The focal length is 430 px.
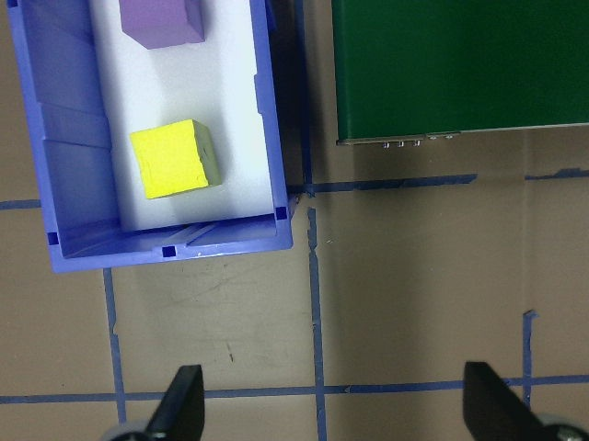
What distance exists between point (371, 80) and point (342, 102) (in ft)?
0.105

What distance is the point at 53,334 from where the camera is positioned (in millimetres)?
509

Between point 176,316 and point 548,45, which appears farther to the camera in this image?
point 176,316

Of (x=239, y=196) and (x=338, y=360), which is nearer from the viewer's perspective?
(x=239, y=196)

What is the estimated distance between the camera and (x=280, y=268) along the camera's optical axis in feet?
1.594

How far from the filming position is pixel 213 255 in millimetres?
344

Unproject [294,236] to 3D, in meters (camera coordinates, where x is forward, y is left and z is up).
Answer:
(0.481, 0.005, -0.018)

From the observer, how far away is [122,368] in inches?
20.08

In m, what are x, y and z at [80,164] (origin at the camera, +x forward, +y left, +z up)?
(0.387, 0.198, 0.051)

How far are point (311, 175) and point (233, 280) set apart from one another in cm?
15.1

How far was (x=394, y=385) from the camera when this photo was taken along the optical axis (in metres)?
0.497

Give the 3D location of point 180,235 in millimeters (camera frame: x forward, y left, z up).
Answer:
(404, 111, -14)

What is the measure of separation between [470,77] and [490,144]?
0.326ft

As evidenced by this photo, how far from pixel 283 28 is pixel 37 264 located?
0.390 metres

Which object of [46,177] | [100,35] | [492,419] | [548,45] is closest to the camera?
[492,419]

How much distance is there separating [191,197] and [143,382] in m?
0.242

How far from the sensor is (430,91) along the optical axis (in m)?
0.390

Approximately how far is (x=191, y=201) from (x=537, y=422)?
379 mm

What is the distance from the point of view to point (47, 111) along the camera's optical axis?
0.348 m

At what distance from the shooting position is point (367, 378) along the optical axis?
1.630 feet

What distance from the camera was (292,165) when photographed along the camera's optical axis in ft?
1.546

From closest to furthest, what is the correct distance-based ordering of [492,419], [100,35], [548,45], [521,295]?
[492,419] → [548,45] → [100,35] → [521,295]

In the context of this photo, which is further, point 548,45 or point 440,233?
point 440,233
